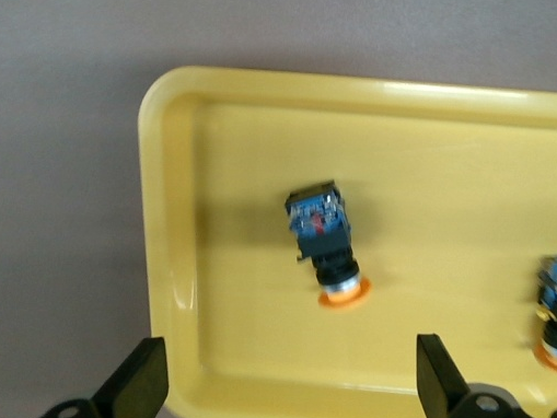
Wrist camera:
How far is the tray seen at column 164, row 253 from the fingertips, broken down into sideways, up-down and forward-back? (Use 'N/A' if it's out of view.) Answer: 9.3 centimetres left, 0.2 centimetres up and 12.4 centimetres forward.
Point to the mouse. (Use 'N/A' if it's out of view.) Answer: N/A
